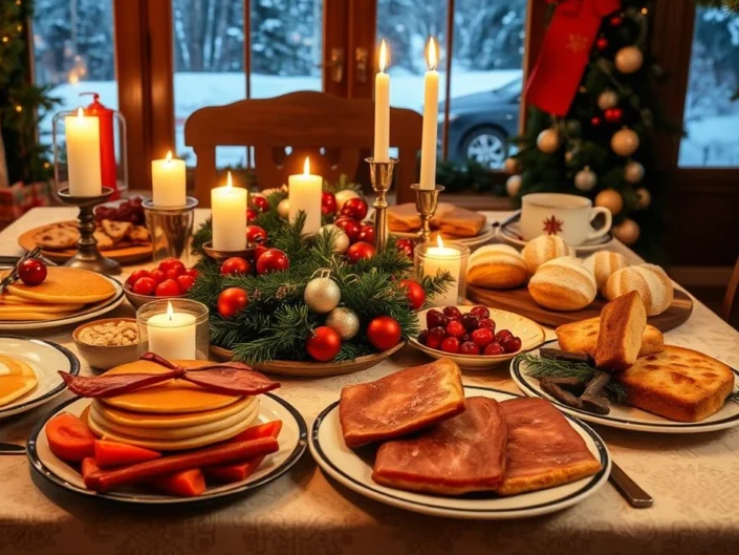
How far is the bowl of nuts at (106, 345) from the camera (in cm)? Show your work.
Edges: (72, 337), (139, 337)
Real span ≈ 8.5 cm
Span in the image = 139 − 72 = 67 px
Focal length ≈ 960 px
Distance from the camera = focal length × real span / span in the image = 960 × 8.5 / 67 = 121.8 cm
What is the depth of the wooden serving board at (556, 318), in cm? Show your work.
Edges: (471, 302), (692, 306)
Real span ≈ 33.4 cm
Span in the image = √((692 − 471)² + (306 − 302)²) = 221 px
Distance from the camera = focal length × real span / span in the image = 960 × 33.4 / 221 = 145.1 cm
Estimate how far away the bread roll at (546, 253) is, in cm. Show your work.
Edges: (527, 266), (573, 248)
Real span ≈ 8.0 cm
Span in the image = √((573 − 527)² + (266 − 248)²) = 49 px
Distance from the camera = focal length × real span / span in the image = 960 × 8.0 / 49 = 156.7 cm
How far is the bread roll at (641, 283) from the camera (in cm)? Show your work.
Edges: (603, 291), (674, 290)
Real span ≈ 10.5 cm
Span in the image = √((674 − 603)² + (291 − 290)²) = 71 px
Distance from the camera = focal length × real span / span in the image = 960 × 10.5 / 71 = 142.0 cm
